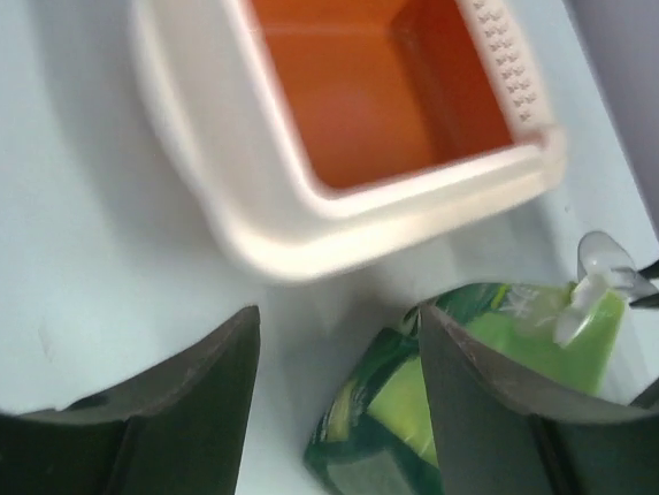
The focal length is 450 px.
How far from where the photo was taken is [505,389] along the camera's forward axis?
7.7cm

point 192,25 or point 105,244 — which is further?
point 105,244

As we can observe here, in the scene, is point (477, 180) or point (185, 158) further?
point (477, 180)

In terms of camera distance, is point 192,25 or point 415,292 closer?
point 192,25

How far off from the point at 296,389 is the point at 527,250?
0.349m

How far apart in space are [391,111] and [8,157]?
14.06 inches

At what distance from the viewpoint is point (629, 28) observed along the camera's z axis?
0.746m

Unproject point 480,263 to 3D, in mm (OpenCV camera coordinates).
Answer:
(179, 18, 513)

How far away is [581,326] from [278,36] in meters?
0.377

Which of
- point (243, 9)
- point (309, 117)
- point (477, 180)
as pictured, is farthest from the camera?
point (309, 117)

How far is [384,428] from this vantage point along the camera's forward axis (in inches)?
11.52

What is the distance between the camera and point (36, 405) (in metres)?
0.304

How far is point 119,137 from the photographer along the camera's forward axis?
0.362 metres

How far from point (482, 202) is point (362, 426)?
0.203 meters

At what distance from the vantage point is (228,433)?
105mm

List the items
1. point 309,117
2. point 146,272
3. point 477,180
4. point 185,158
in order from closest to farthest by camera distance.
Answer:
1. point 185,158
2. point 477,180
3. point 146,272
4. point 309,117

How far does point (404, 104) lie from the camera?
1.653ft

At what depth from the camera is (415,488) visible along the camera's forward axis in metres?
0.284

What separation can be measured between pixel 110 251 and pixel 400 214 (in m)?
0.222

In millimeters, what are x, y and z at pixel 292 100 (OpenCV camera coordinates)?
(-35, -144, 437)

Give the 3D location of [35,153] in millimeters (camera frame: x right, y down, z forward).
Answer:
(-218, -70, 334)

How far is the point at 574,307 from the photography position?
28.9 cm
